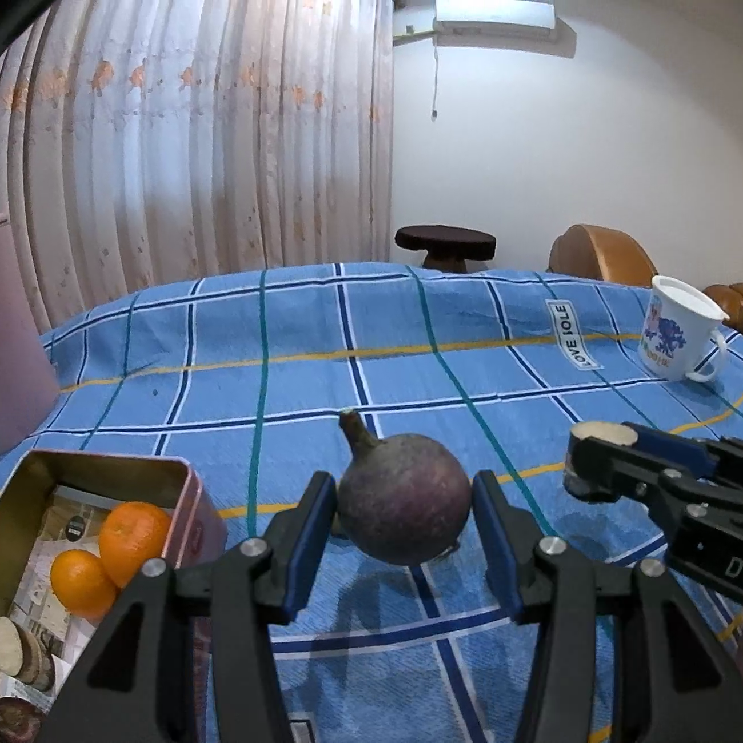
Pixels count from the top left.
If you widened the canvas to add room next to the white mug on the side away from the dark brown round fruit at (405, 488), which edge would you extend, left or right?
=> Right
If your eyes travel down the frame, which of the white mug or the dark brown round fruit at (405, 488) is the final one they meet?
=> The dark brown round fruit
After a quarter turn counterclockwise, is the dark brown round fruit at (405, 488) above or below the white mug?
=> Below
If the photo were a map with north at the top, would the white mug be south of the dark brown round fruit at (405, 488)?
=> No
